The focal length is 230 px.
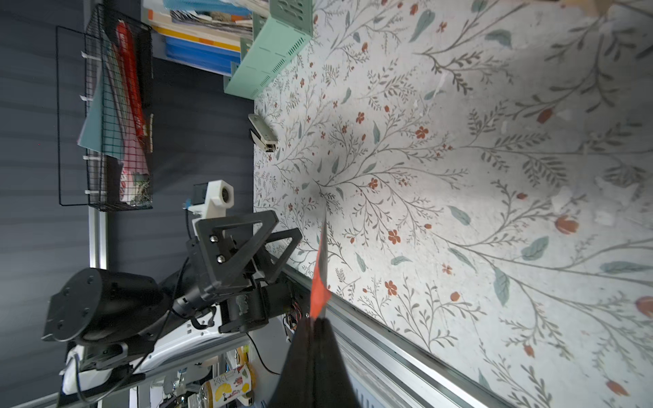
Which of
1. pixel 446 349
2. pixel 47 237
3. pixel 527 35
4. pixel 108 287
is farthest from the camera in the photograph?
pixel 47 237

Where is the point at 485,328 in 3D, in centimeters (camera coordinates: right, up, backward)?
(15.9, -11.3, -21.5)

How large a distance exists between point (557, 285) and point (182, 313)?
37.2 cm

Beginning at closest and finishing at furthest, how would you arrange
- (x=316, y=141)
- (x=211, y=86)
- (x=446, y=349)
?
(x=446, y=349) → (x=316, y=141) → (x=211, y=86)

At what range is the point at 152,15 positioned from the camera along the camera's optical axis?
457mm

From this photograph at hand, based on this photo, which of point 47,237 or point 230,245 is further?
point 47,237

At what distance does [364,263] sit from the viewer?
0.343 meters

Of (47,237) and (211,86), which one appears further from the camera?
(211,86)

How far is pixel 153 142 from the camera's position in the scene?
607 millimetres

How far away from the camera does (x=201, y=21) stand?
0.461m

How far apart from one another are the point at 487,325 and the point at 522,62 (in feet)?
0.719

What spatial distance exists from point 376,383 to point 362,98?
384 millimetres

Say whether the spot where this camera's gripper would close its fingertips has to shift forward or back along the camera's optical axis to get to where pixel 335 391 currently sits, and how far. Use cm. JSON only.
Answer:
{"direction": "back", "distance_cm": 3.7}

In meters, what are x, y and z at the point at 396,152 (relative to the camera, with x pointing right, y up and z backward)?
(0.102, 0.057, -0.294)

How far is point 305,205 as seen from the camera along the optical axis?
18.75 inches

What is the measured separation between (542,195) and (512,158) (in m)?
0.036

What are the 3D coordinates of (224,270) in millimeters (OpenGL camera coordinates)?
(-88, -62, -218)

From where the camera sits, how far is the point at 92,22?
1.706ft

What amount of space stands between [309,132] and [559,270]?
1.286 ft

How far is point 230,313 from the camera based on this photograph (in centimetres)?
42.2

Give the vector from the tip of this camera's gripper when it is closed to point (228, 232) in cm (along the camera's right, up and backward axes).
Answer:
(-10.2, 1.5, -16.7)

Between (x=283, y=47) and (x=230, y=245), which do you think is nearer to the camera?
(x=230, y=245)

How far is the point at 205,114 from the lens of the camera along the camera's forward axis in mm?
674

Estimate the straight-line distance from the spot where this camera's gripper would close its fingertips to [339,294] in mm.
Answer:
314

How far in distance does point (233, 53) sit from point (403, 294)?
618mm

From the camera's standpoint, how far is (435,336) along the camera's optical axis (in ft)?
0.835

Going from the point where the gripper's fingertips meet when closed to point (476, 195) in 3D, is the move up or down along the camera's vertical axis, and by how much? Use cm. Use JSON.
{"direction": "up", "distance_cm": 5.5}
